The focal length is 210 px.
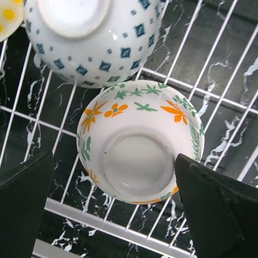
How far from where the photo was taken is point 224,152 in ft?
0.82

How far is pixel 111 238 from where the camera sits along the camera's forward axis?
28.9cm

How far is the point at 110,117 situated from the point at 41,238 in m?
0.26

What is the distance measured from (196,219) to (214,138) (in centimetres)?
15.6

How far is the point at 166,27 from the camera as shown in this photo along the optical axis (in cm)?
22.5

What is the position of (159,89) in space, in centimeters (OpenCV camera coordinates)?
(2.3, -3.0, 15.9)

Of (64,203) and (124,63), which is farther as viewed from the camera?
(64,203)

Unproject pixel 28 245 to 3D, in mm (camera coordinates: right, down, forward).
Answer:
(-52, 61, 105)

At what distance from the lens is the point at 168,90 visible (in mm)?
161

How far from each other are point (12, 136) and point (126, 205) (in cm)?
17.4

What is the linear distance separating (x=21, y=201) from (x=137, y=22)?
0.432 ft

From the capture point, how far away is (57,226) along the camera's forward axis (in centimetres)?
29.0

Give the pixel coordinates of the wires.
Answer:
[110,228]

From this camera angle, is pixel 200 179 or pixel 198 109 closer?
pixel 200 179

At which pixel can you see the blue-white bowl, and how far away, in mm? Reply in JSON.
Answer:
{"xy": [104, 48], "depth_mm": 147}

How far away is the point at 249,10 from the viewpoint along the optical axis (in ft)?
0.71

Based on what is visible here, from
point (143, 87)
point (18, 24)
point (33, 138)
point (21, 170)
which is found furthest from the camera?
point (33, 138)

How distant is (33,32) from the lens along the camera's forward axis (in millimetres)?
150

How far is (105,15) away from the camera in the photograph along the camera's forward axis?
13.0 centimetres
